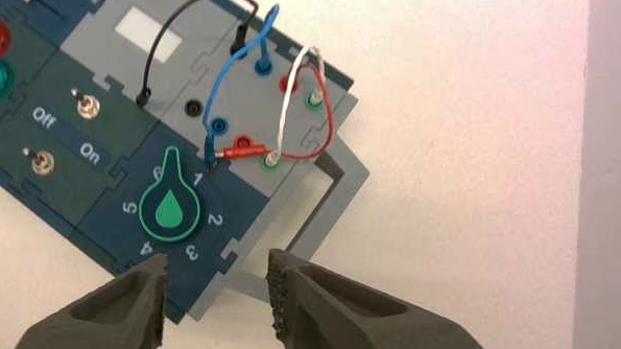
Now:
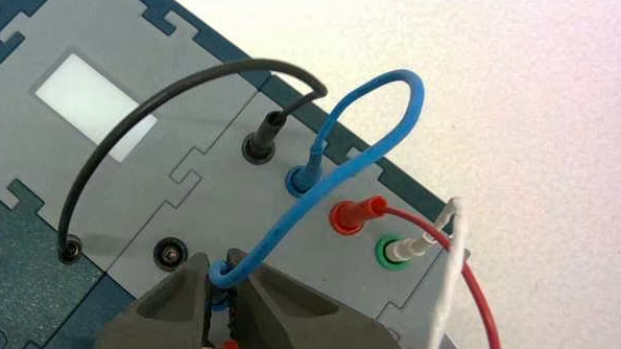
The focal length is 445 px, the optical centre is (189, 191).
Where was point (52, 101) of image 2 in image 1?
[124, 33]
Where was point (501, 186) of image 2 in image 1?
[409, 80]
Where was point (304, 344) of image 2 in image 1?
on the gripper
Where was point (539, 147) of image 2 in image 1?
[436, 54]
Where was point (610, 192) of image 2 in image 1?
[482, 80]
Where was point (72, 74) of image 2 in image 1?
[133, 17]
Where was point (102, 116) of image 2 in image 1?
[152, 39]
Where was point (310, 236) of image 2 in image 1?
[267, 95]
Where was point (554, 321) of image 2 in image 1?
[443, 163]
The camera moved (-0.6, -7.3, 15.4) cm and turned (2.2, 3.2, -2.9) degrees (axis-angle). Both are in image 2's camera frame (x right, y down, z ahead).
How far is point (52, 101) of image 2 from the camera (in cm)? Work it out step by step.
Match in image 1: (124, 33)
Lens distortion: small
With the camera's turn undone = (124, 33) rotated by (-2.2, -3.2, 2.9) degrees = (107, 47)
Disparity in x = 107 − 52 = 55 px
Pixels from centre = 107 − 189 = -82 px
Depth = (focal length × move right − pixels from centre × move ahead) / disparity = (445 × (-0.6) − (-82) × 15.4) / 55 = (-267 − (-1262.8)) / 55 = 995.8 / 55 = 18.1 cm
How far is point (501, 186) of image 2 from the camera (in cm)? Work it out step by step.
Match in image 1: (409, 80)
Lens distortion: small
With the camera's turn undone = (409, 80) rotated by (-2.2, -3.2, 2.9) degrees = (382, 111)
Disparity in x = 382 − 501 = -119 px
Pixels from centre = 382 − 189 = 193 px
Depth = (focal length × move right − pixels from centre × move ahead) / disparity = (445 × (-0.6) − 193 × 15.4) / (-119) = (-267 − 2972.2) / (-119) = -3239.2 / (-119) = 27.2 cm
